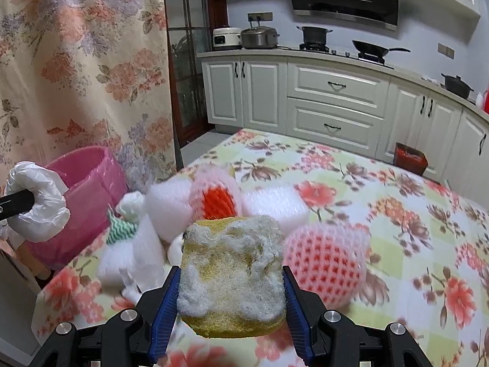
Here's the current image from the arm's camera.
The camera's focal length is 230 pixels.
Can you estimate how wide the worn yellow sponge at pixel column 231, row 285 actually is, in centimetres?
The worn yellow sponge at pixel column 231, row 285: about 5.0 centimetres.
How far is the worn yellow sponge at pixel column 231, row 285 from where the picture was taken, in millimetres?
Approximately 106 millimetres.
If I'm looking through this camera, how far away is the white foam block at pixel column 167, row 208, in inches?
Approximately 9.8 inches.
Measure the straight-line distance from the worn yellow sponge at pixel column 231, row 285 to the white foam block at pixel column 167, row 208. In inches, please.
Best guess: 6.5 inches.
